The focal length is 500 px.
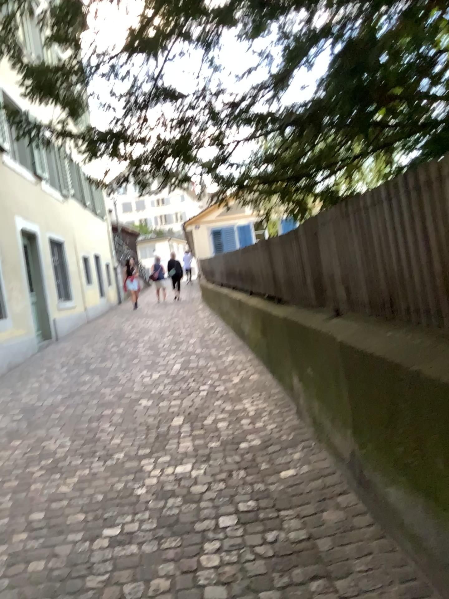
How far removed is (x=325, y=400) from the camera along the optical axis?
2.94 meters

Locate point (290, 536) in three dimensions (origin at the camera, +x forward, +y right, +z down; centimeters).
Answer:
(237, 32, 116)

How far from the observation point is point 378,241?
2.19 metres

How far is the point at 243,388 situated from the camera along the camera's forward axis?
4500mm

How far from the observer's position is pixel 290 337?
12.2 feet

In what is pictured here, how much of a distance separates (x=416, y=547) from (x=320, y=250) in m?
1.72

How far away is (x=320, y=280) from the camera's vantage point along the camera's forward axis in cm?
314

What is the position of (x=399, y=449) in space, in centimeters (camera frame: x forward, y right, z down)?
(189, 67, 59)

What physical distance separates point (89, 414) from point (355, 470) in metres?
2.50

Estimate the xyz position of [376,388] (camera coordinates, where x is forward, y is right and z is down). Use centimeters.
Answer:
(212, 65, 41)

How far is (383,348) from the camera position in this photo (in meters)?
2.05

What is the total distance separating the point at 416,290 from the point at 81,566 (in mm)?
1862

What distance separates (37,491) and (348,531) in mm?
1888

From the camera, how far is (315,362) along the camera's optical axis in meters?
3.05

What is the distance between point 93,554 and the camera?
2.31 m

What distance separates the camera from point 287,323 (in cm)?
374
